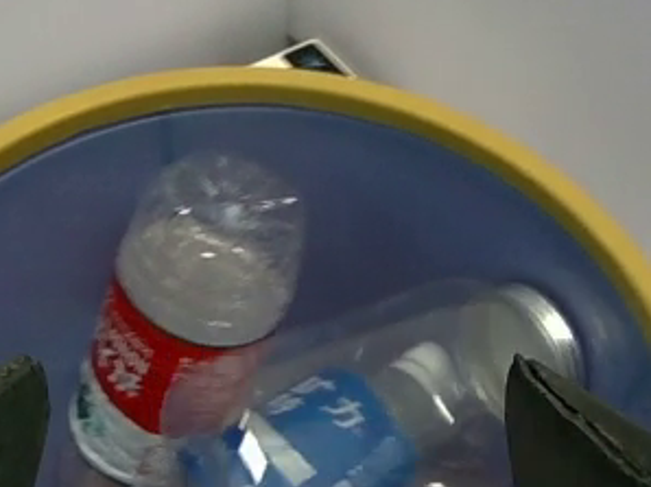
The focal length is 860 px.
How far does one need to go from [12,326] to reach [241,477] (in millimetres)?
97

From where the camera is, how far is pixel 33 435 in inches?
5.56

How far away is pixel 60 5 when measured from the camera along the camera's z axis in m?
0.609

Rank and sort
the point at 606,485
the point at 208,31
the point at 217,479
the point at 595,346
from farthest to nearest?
the point at 208,31 > the point at 217,479 > the point at 595,346 > the point at 606,485

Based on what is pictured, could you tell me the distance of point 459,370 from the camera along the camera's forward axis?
0.323m

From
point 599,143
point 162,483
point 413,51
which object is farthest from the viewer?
point 413,51

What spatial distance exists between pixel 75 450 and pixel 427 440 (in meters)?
0.138

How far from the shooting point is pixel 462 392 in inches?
12.60

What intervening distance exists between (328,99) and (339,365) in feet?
0.327

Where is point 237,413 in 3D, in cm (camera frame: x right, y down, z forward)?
(-3.2, 6.1, 30.2)

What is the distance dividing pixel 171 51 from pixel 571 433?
2.090 feet

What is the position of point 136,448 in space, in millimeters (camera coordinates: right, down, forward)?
(-70, 76, 310)

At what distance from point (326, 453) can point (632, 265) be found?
118mm

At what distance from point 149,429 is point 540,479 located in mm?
206

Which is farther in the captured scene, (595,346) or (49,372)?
(49,372)

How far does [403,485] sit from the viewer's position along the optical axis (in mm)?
302

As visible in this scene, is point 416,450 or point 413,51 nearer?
point 416,450

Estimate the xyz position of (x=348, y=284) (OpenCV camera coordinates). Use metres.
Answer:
(0.009, 0.017, 0.354)

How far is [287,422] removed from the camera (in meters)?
0.296

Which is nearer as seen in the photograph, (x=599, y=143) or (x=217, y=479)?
(x=217, y=479)

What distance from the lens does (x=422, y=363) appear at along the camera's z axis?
323 millimetres

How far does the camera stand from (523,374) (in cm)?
13.8

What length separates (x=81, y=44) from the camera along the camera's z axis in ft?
2.108
